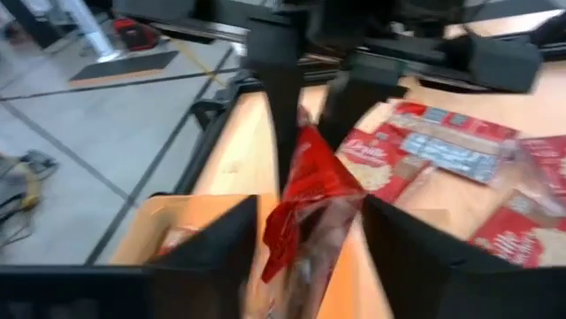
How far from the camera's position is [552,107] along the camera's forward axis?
1.250ft

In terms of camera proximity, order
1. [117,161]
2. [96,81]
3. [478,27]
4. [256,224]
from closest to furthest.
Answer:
[256,224], [478,27], [117,161], [96,81]

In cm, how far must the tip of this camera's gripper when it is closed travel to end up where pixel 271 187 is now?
30.1

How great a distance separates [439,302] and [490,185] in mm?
334

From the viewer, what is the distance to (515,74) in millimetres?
118

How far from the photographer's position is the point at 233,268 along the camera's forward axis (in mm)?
71

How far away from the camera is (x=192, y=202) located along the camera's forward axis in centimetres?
34.7

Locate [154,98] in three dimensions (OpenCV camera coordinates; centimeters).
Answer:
(-120.9, -58.6, 262.9)

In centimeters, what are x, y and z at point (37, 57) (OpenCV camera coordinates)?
(-394.6, -167.4, 451.4)

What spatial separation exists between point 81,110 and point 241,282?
348.1 cm

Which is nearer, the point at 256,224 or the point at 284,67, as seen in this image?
the point at 256,224

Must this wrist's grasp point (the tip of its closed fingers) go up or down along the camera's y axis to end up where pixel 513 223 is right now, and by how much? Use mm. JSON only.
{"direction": "down", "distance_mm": 41}

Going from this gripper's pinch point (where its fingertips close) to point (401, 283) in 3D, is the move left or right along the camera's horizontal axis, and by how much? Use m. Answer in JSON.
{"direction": "right", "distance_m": 0.021}

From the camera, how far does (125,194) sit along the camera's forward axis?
71.40 inches

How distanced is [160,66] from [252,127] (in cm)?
304.2

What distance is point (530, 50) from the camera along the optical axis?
11.8 centimetres

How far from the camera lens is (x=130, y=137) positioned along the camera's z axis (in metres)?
2.272

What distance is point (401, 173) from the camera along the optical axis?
35.1cm

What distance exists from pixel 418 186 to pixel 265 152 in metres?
0.229

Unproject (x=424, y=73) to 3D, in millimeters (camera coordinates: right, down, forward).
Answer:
(67, -43, 137)

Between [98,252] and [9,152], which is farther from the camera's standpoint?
[9,152]

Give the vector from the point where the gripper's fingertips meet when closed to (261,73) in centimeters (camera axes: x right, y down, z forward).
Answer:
(-2.0, -5.7, 1.3)

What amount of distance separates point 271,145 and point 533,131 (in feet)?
1.176

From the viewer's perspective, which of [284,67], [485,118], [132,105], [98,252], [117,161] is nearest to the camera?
[284,67]

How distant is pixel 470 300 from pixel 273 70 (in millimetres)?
102

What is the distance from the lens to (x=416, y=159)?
0.360m

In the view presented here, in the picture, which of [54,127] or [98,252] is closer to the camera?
[98,252]
